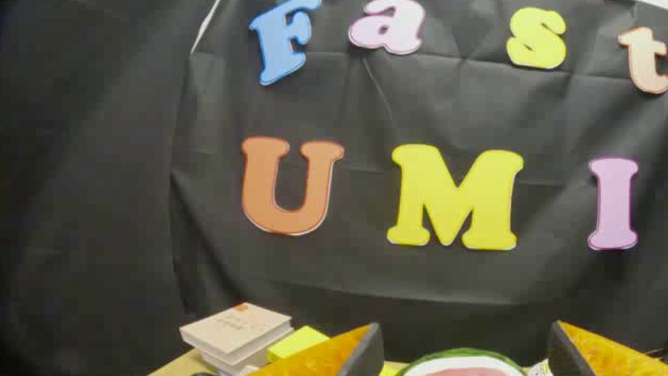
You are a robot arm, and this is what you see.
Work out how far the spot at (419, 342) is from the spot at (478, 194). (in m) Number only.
0.507
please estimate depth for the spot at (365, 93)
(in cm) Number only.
92.3
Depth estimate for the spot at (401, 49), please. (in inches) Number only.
34.8
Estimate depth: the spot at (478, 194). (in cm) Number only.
80.1
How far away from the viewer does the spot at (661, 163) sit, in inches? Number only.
23.9
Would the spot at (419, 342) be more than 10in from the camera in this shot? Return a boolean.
true
